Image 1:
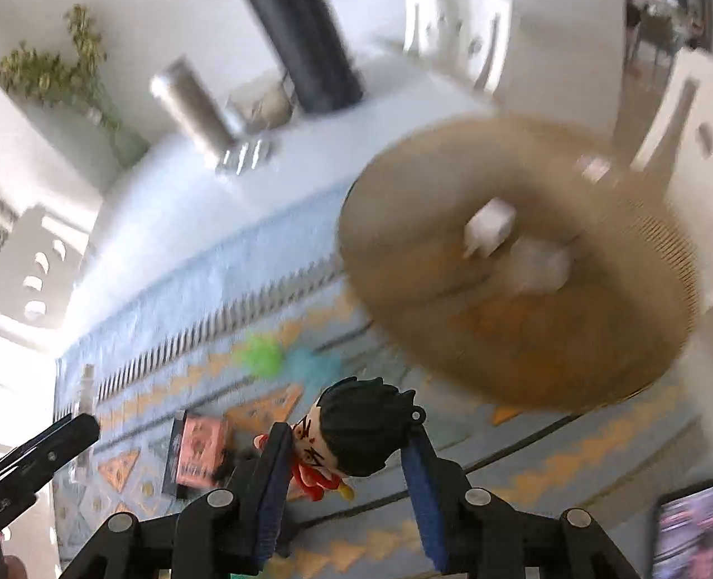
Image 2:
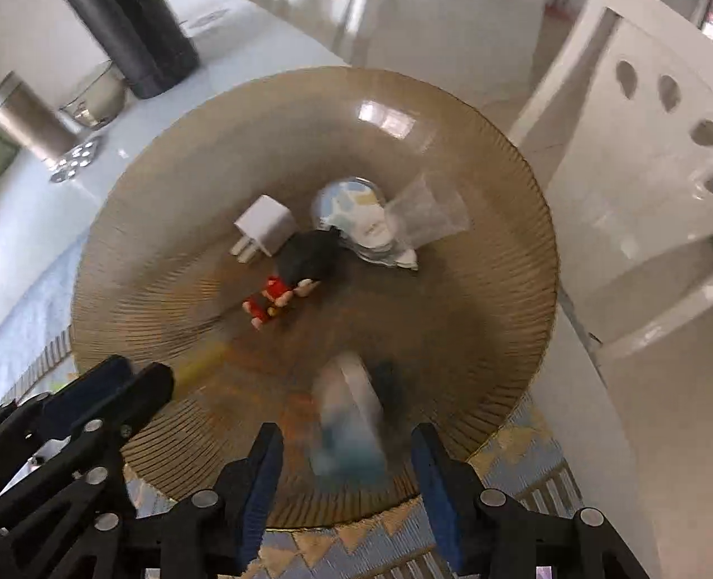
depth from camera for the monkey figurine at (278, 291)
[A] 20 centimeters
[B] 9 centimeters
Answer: A
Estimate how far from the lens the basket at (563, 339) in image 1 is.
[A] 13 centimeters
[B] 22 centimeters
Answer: B
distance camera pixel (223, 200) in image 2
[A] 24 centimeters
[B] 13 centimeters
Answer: A
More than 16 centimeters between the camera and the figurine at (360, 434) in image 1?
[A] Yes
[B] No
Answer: B
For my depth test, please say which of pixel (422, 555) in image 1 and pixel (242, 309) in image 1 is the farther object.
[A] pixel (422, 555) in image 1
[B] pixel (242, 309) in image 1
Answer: B
